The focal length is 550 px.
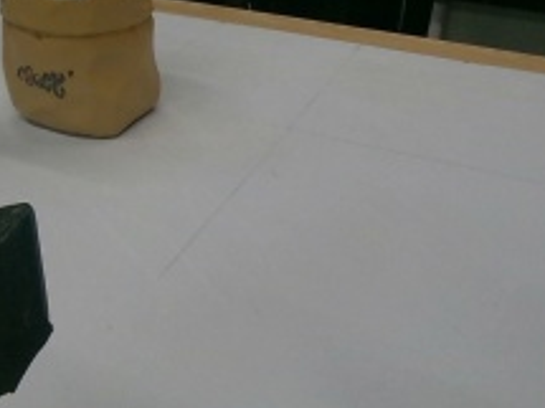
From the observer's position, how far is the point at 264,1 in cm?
196.4

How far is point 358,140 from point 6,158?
0.612 feet

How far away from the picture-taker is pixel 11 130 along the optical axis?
1.011 feet

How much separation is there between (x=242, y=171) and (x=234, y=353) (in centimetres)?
11.4

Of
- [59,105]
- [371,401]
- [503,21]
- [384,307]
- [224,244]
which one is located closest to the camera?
[371,401]

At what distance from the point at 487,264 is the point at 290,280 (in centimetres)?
8.1

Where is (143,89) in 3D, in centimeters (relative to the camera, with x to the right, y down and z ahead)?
(-7.1, -6.3, 30.4)

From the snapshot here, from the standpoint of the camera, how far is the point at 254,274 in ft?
0.710

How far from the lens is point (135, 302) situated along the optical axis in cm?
20.3

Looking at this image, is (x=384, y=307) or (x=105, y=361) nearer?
(x=105, y=361)

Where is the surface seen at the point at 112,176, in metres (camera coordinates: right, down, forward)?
(-0.079, -0.014, 0.272)

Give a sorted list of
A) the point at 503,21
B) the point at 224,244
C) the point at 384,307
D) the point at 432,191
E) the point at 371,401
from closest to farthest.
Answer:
the point at 371,401 < the point at 384,307 < the point at 224,244 < the point at 432,191 < the point at 503,21

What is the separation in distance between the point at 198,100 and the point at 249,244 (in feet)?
0.470

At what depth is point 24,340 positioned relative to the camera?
0.079 meters

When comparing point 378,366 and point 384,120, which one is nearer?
point 378,366

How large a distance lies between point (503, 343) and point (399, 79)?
226 millimetres

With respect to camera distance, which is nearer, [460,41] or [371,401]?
[371,401]

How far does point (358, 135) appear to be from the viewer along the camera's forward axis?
1.015ft

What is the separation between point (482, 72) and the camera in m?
0.385

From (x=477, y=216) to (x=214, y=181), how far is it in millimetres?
124

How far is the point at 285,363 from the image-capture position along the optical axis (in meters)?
0.182

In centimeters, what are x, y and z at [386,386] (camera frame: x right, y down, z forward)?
(3.6, 5.8, 17.6)

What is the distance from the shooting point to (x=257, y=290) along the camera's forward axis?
0.210 m
